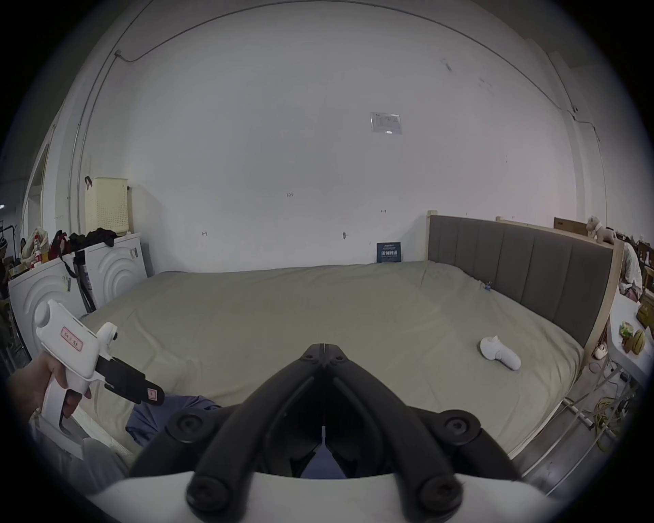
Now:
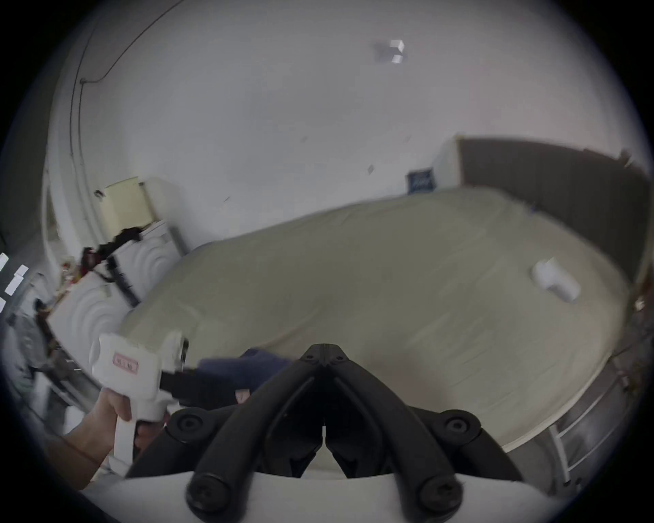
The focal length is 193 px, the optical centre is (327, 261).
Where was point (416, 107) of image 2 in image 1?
[397, 183]
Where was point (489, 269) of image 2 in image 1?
[440, 342]
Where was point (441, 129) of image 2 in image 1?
[416, 206]
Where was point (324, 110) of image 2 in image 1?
[313, 171]
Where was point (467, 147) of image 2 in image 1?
[435, 223]
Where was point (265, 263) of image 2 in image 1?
[230, 309]
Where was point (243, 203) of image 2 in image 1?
[218, 241]
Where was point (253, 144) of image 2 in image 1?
[242, 187]
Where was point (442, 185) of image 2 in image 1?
[407, 259]
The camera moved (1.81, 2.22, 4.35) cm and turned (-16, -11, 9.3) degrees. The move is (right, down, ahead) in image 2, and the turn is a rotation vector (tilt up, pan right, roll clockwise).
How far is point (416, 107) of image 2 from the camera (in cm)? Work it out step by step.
Same point in image 1: (397, 183)
Lens distortion: too large to triangulate
Depth by eye: about 83.3 cm
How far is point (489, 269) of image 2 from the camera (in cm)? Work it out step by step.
Same point in image 1: (440, 342)
Lens distortion: too large to triangulate
Depth by eye: about 34.5 cm
